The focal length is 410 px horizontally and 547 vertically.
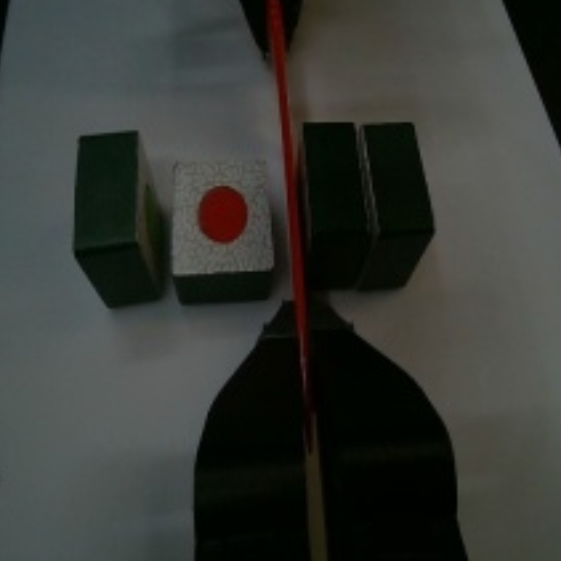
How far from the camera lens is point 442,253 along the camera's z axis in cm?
15.3

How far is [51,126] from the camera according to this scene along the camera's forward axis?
0.165 meters

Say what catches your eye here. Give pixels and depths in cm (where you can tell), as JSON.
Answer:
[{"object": "red knife", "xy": [285, 118]}, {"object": "white cutting board", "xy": [81, 437], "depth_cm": 13.3}, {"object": "sushi roll", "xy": [333, 198], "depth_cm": 12.3}]

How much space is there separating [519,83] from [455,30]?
0.033 m

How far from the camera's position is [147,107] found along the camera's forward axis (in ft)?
0.553

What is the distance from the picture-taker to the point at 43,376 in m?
0.139

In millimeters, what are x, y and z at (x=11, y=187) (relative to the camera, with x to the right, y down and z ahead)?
(-103, -27, 158)

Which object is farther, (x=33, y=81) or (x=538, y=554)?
(x=33, y=81)

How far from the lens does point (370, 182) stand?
12.3cm

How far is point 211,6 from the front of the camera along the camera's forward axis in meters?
0.184

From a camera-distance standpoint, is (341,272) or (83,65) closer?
(341,272)

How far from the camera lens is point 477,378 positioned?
0.460ft

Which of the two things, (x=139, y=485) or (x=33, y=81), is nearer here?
(x=139, y=485)

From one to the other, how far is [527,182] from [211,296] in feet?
0.426

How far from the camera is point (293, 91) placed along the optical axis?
0.566ft

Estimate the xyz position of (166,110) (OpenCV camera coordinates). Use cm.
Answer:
(-4.7, -5.3, 16.9)

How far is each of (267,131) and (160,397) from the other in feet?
0.287

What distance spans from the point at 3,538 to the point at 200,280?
83mm
